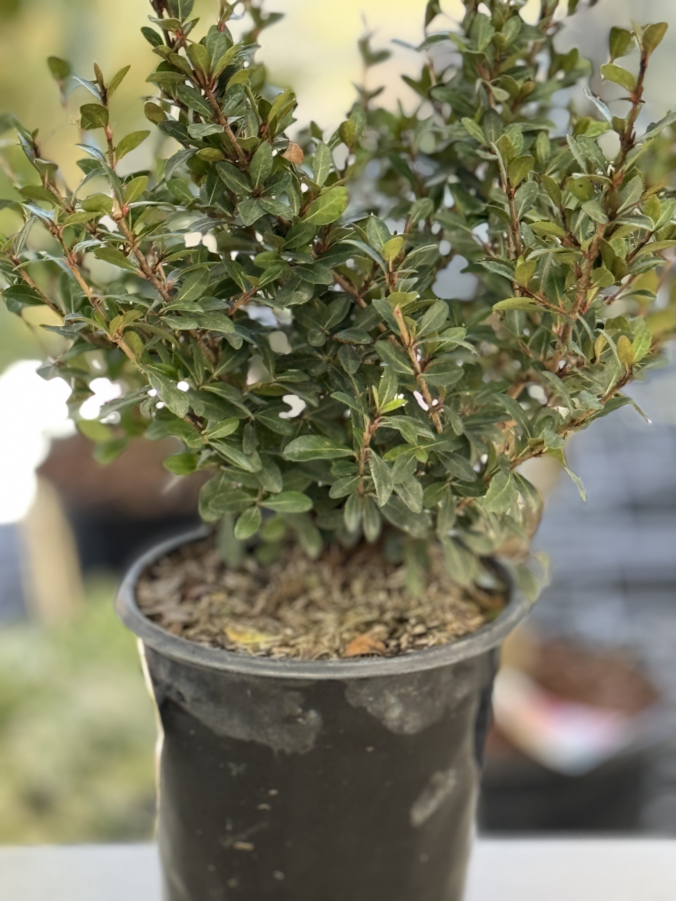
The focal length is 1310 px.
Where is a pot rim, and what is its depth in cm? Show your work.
Pixel: (303, 667)
Edges: (119, 616), (501, 641)
Size in pixels = √((501 − 119)² + (641 − 616)²) = 383 px
Actual size ≈ 16.4 cm
Distance from the camera = focal length × actual size ÷ size in pixels = 1310 × 16.4 ÷ 383 = 56.1 cm
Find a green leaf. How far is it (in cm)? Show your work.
Pixel: (315, 449)
Edges: (284, 449), (352, 451)
Size in pixels = √((352 − 284)² + (451 − 449)²) = 68 px
Actual size ≈ 2.7 cm
Distance from the camera = focal length × actual size ÷ size in pixels = 1310 × 2.7 ÷ 68 = 52.0 cm
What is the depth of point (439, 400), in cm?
52.4
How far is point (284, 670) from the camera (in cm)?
54.5
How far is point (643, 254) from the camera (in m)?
0.494
